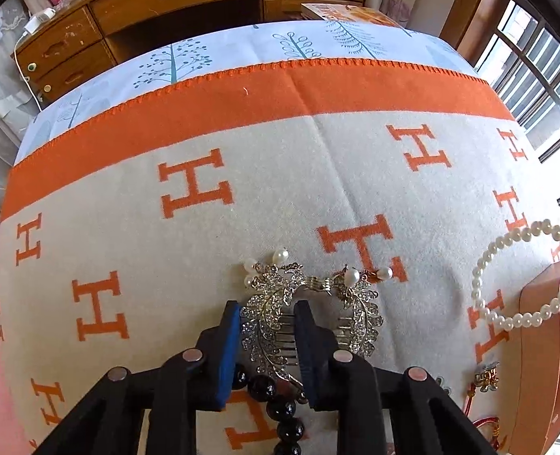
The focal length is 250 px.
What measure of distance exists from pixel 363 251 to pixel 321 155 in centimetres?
6.9

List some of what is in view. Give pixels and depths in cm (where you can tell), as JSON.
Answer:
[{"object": "blanket", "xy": [305, 182], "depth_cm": 15.5}, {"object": "rhinestone hair comb", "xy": [277, 328], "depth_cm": 12.2}, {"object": "black bead bracelet", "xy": [277, 417]}, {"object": "orange tray", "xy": [540, 369]}]

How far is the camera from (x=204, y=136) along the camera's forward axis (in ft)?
0.547

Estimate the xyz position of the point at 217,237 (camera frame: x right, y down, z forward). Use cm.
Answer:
(-3.6, 0.5, 14.2)

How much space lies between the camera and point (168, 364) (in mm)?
68

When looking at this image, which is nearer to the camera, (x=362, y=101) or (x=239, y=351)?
(x=239, y=351)

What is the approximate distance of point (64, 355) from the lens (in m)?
0.111

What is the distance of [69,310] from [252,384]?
13.8 cm

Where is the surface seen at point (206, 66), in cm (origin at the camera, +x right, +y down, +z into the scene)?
(-6.8, -15.9, 19.9)

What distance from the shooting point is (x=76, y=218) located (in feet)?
0.475

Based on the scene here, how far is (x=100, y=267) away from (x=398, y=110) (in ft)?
0.858

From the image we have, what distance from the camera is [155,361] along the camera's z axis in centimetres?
11.7

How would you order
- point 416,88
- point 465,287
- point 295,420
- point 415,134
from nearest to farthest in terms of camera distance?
point 295,420
point 465,287
point 415,134
point 416,88

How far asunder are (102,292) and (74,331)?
41 mm

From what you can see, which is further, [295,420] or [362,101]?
[362,101]

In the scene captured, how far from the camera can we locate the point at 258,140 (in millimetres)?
165

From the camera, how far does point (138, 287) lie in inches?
5.16

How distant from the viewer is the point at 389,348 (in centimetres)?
12.3
